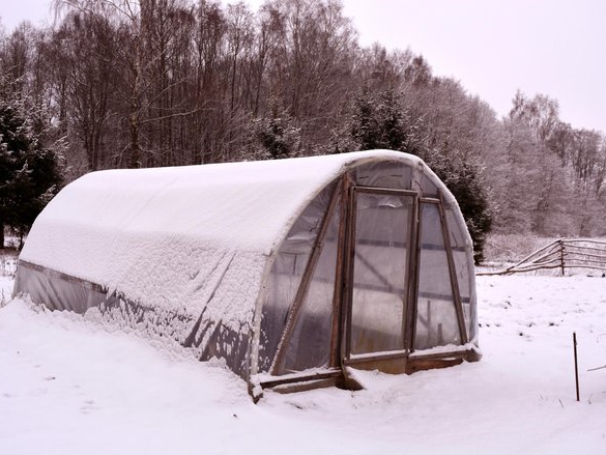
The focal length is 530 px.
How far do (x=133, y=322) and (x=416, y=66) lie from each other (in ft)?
145

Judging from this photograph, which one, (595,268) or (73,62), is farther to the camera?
(73,62)

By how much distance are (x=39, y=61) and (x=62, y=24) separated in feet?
26.9

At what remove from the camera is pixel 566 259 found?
18457 millimetres

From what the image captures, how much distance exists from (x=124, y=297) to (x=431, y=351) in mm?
4470

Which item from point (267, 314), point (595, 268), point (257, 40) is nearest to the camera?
point (267, 314)

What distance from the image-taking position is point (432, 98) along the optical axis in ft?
130

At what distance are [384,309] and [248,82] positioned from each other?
99.2 ft

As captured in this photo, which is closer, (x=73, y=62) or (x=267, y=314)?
(x=267, y=314)

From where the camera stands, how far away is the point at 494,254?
3007 cm

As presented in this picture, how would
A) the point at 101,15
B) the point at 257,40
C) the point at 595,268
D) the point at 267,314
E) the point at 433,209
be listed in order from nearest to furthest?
the point at 267,314 → the point at 433,209 → the point at 595,268 → the point at 101,15 → the point at 257,40

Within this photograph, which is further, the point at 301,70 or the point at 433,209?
the point at 301,70

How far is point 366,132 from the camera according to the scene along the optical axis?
20.5 metres

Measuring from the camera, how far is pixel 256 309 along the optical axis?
5.66m

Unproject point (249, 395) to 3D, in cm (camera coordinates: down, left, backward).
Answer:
(178, 57, -557)

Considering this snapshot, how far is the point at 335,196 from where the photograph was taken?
6565 millimetres

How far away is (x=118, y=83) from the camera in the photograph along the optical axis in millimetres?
29122

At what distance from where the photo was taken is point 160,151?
1000 inches

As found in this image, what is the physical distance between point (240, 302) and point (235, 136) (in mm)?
24503

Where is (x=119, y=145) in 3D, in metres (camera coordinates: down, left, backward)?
(-4.73, 10.60, -30.08)

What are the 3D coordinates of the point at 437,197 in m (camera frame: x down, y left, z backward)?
(-0.44, -1.97, -7.77)

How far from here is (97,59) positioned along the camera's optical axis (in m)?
27.6

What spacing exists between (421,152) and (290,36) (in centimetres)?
1684
